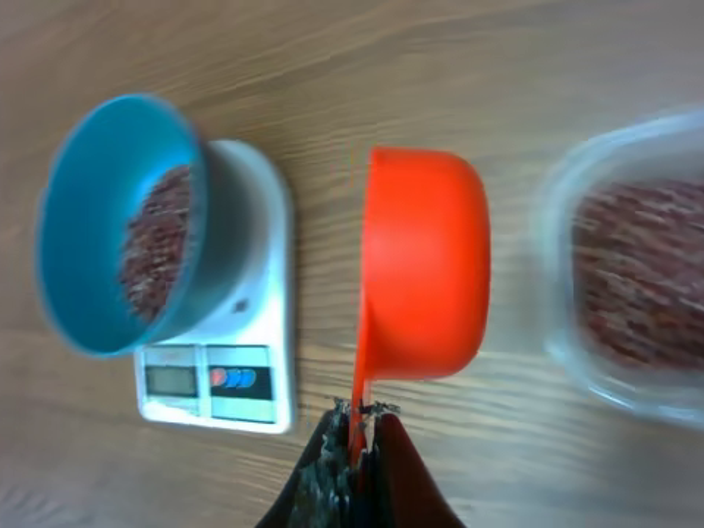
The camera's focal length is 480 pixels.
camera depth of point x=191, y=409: 0.376 m
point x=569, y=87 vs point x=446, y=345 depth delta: 0.165 m
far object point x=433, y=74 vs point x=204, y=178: Point x=433, y=74
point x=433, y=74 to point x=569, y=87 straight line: 0.089 m
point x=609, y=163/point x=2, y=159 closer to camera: Point x=609, y=163
